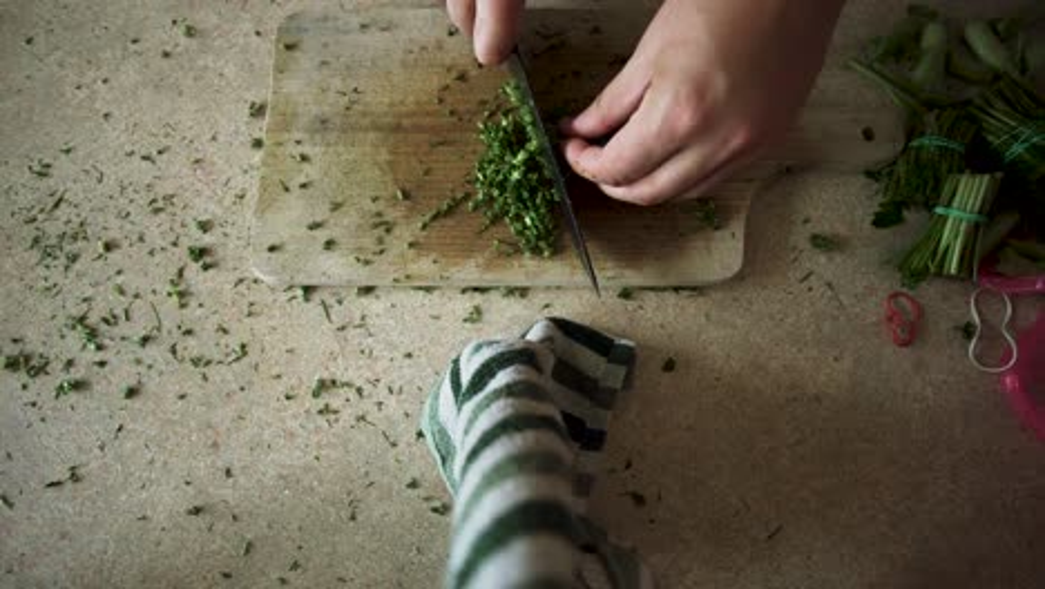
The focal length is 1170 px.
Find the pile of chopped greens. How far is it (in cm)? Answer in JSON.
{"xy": [516, 175], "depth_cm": 70.3}
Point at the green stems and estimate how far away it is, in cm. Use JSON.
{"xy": [952, 230], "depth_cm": 71.4}
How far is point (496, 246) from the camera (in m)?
0.722
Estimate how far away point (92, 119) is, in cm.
78.0
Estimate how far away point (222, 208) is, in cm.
75.6
